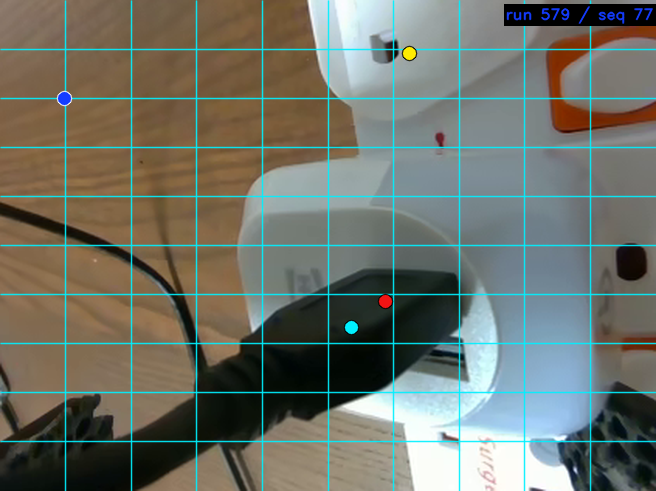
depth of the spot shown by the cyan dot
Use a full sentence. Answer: In this image, the depth of the spot shown by the cyan dot is roughly 5.5 cm.
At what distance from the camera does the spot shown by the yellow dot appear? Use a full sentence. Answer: The spot shown by the yellow dot appears at a camera distance of 9.9 cm.
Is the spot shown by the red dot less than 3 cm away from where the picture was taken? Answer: No.
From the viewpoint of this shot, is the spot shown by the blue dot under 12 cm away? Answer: No.
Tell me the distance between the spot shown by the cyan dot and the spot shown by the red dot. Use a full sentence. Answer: Taking depth into account, the spot shown by the cyan dot and the spot shown by the red dot are 0.9 cm apart.
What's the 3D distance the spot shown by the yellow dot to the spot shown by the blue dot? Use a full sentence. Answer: Measured point to point, the spot shown by the yellow dot and the spot shown by the blue dot are 21.1 cm apart.
